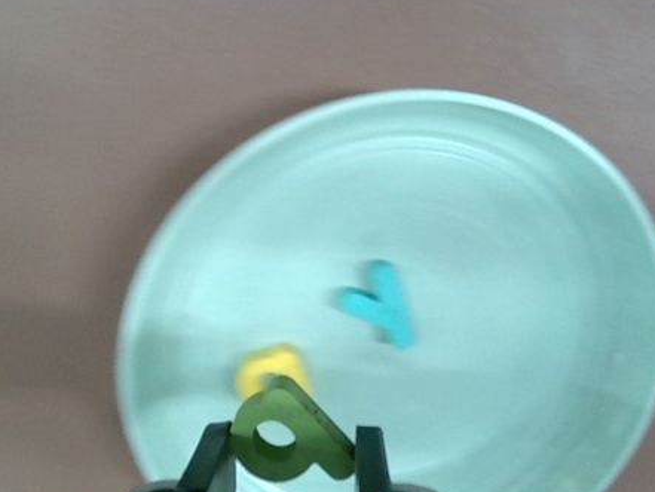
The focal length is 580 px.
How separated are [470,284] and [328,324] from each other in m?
0.056

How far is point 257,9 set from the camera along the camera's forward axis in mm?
187

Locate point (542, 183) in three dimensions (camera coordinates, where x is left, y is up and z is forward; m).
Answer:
(-0.076, 0.022, 0.203)

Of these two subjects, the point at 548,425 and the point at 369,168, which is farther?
the point at 548,425

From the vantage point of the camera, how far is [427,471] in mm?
242

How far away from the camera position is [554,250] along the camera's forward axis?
0.706 ft

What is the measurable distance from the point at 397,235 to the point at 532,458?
0.378 feet

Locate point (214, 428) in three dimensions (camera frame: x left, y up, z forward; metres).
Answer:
(0.030, -0.049, 0.154)

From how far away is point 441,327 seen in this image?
22.4 cm

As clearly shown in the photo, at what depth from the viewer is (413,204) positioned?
207mm

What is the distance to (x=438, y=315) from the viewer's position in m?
0.222

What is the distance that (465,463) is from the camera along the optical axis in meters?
0.243

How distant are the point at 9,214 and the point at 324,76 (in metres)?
0.117

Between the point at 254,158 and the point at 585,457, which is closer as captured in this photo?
the point at 254,158

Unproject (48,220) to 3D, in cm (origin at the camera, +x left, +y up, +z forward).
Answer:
(9.6, 0.9, 19.8)

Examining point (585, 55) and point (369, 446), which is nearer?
point (369, 446)

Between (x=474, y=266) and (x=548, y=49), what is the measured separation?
0.269 ft

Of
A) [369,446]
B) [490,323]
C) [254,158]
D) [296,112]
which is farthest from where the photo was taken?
[490,323]

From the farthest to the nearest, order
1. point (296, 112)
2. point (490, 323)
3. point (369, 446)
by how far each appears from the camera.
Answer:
point (490, 323) → point (296, 112) → point (369, 446)

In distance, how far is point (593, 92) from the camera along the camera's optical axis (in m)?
0.208

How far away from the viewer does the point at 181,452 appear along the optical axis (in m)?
0.211

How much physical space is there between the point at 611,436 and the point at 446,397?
67mm

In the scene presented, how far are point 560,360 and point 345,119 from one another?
0.438 ft
